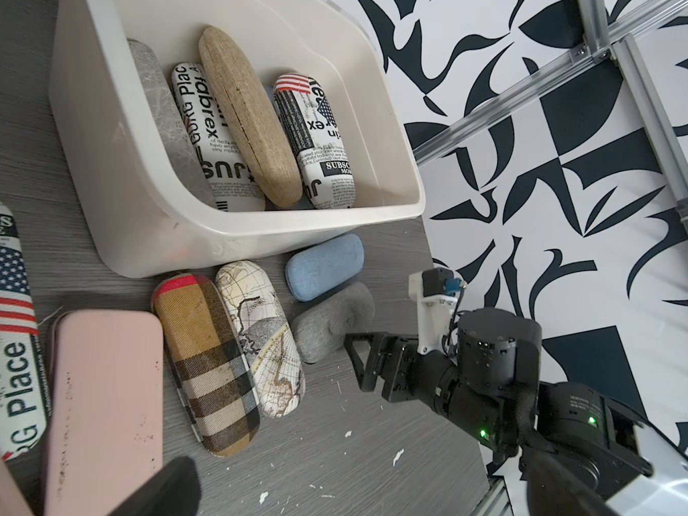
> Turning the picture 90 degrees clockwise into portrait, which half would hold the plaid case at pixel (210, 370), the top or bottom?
top
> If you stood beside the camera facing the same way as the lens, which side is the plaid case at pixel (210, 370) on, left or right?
left
